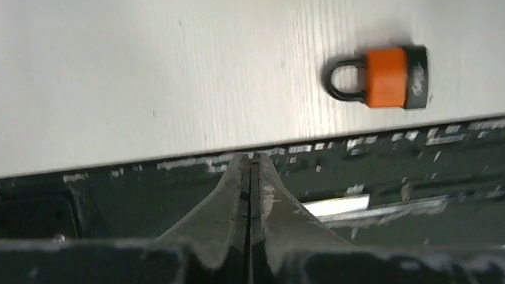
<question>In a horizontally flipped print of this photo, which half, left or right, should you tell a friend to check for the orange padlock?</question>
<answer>left</answer>
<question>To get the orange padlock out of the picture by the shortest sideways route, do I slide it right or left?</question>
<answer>right</answer>
